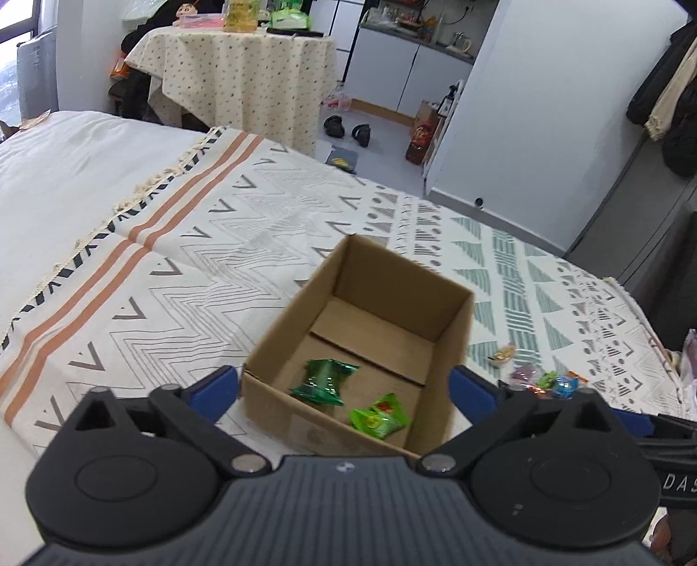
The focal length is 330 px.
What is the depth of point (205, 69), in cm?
58.2
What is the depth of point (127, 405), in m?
0.08
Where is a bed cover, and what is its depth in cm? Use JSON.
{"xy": [175, 288], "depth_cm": 36.3}
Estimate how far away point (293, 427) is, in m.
0.23
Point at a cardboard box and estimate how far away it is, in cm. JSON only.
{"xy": [373, 309], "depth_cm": 39.1}
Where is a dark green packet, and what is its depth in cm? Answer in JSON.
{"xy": [325, 376], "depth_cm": 28.3}
